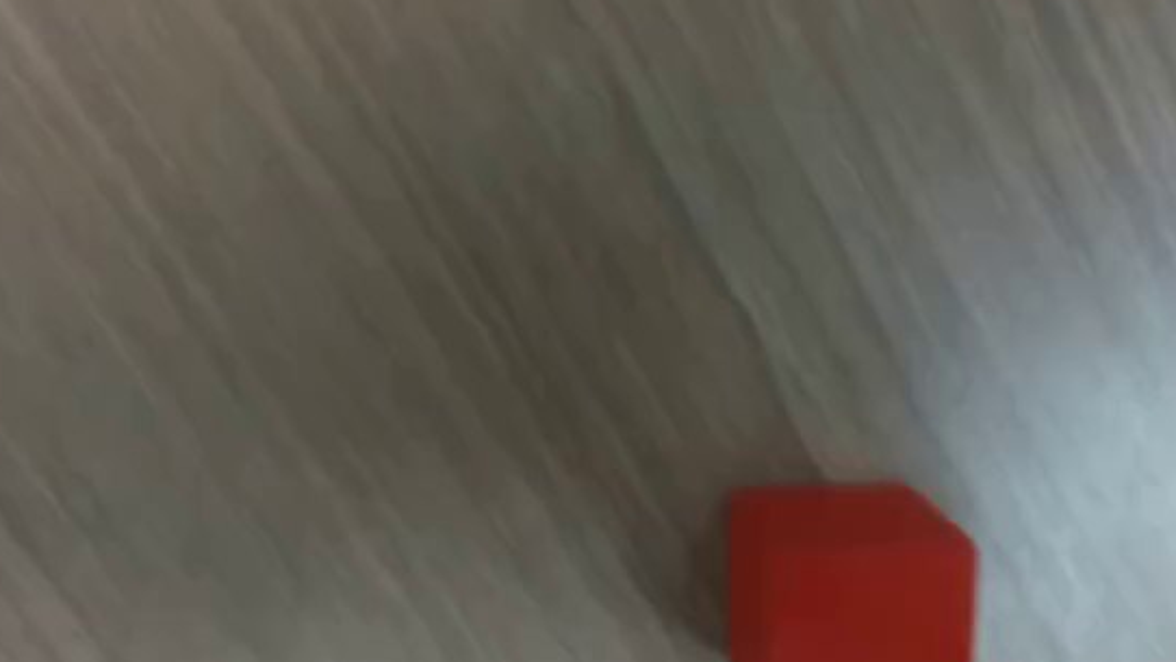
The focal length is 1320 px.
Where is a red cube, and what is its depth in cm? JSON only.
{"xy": [849, 576], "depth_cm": 15.8}
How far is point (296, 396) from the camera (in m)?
0.17
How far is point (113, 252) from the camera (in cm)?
16.7
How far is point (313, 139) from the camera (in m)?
0.17
